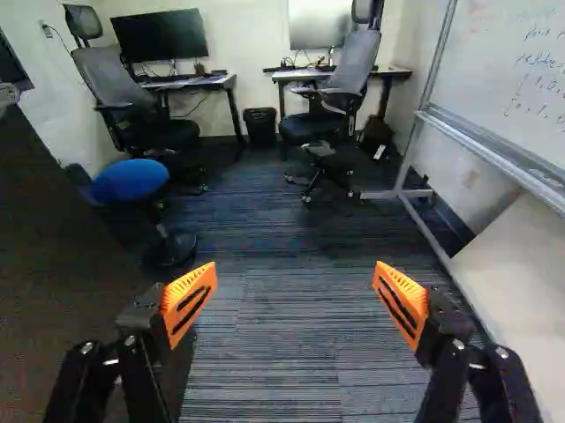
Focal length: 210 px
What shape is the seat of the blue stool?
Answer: Round
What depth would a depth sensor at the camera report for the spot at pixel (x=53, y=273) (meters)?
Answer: 0.41m
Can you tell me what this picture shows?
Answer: It shows an office with dark carpet, two desks with monitors, office chairs, a stool and a whiteboard, with two orange-tipped gripper fingers in the foreground.
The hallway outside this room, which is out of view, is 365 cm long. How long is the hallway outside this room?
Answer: The hallway outside this room is 365 cm long.
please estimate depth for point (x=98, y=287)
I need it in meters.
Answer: 0.51m
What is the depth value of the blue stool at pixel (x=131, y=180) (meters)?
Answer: 0.93m
